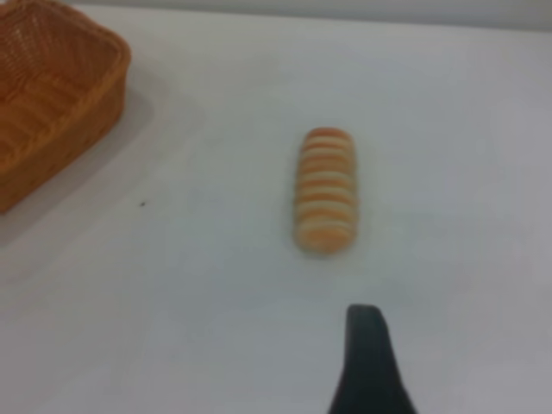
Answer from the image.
Query: Of point (172, 373) and point (360, 100), which lies nearer to the camera?
A: point (360, 100)
B: point (172, 373)
Result: B
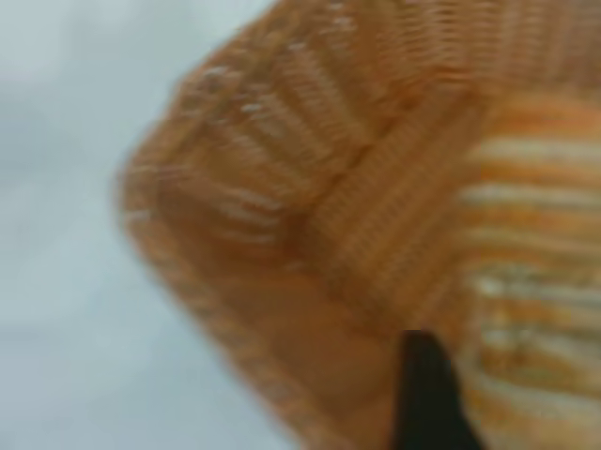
Query: Of point (444, 399) and point (136, 274), which lies nearer to the camera?
A: point (136, 274)
B: point (444, 399)
Result: B
